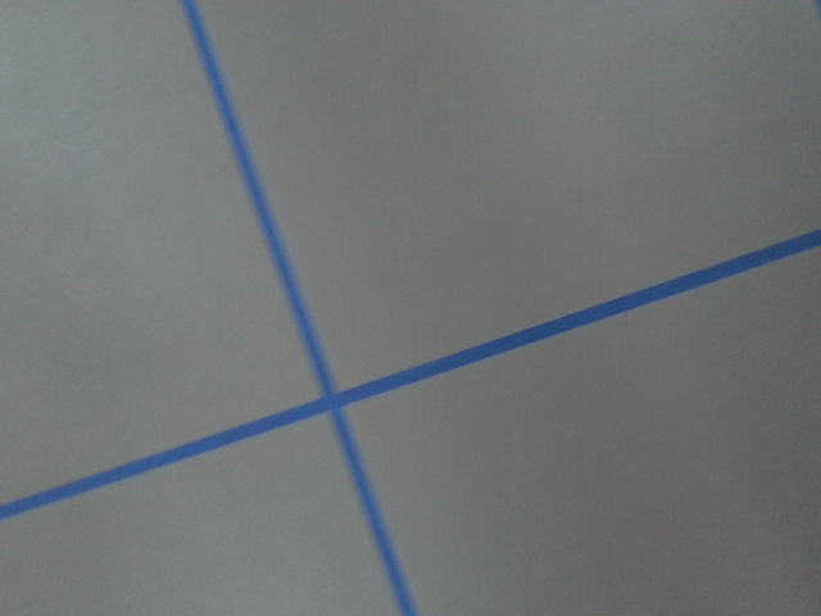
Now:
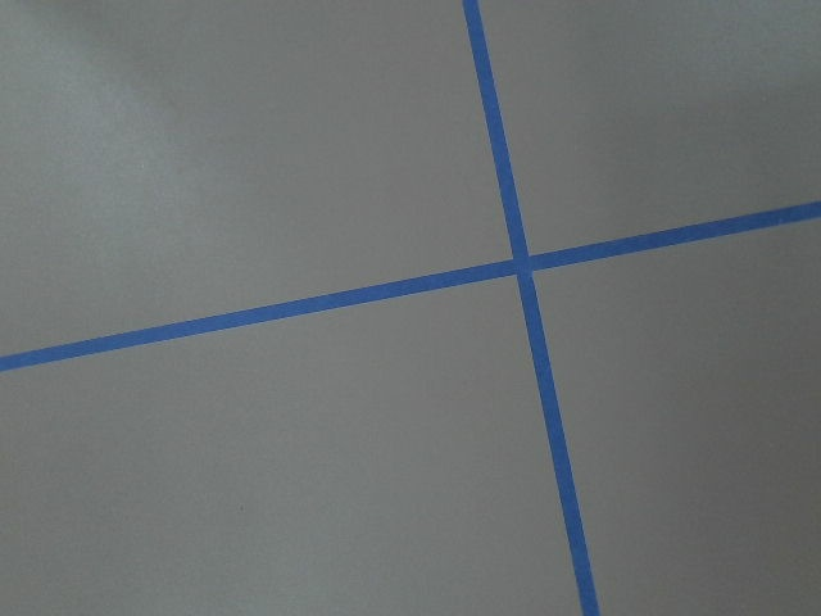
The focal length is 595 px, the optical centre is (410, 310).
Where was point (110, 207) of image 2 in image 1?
out of view
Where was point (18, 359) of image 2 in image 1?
out of view
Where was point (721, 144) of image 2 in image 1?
[466, 273]
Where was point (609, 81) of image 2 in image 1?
[359, 227]
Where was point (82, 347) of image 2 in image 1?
out of view
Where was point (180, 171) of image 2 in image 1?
out of view
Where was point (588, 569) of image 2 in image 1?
out of view
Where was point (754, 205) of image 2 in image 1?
[503, 327]
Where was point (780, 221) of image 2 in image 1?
[528, 339]
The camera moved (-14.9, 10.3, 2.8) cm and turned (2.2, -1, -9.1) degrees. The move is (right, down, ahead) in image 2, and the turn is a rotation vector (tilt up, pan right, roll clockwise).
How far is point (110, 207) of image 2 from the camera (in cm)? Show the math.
In image 1: out of view, so can't triangulate
Estimated depth: about 41.6 cm
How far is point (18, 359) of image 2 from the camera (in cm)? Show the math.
In image 1: out of view, so can't triangulate
Estimated depth: about 41.5 cm
